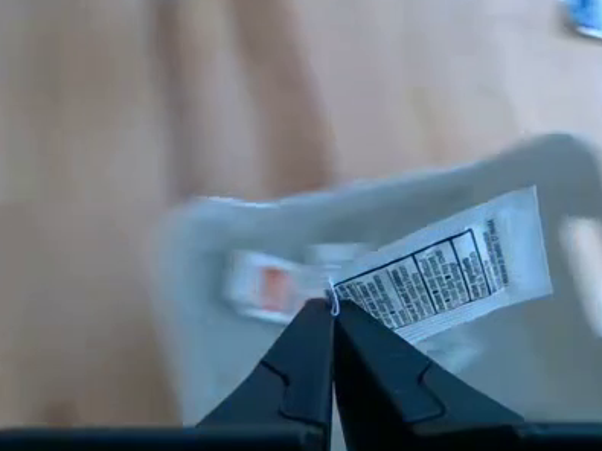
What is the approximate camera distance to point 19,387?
0.208 m

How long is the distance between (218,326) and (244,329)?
0.040ft

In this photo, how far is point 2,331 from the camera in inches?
8.33

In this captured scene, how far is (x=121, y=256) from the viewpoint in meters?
0.233

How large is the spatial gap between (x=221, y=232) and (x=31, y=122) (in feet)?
0.348

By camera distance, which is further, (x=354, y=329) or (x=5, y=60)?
(x=5, y=60)

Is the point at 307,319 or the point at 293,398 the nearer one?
the point at 293,398

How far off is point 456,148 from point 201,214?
15.7 cm

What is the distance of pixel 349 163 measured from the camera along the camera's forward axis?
277 mm

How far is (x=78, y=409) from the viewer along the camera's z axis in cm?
21.3

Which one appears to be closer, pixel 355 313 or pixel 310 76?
pixel 355 313

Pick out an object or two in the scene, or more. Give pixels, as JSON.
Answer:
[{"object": "white packet", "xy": [445, 278]}]

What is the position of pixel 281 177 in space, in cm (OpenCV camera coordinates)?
(-1.1, -2.5, 26.4)

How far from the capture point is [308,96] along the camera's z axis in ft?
0.918

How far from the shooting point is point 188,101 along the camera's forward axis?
260 millimetres

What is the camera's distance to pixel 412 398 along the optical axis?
6.3 centimetres

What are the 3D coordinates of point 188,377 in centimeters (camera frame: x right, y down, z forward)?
(-5.2, 7.0, 22.4)

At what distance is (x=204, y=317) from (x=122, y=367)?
0.043m
